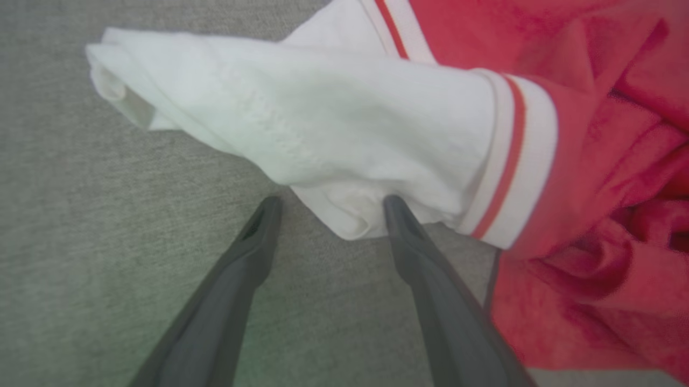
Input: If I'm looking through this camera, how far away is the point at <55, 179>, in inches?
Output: 3.4 inches
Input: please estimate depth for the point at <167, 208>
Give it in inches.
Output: 3.6 inches
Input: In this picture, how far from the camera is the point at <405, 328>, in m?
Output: 0.097 meters
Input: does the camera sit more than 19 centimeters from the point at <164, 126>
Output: No
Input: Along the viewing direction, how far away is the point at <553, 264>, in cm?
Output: 10.2 centimeters
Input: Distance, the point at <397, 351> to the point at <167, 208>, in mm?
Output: 98 millimeters
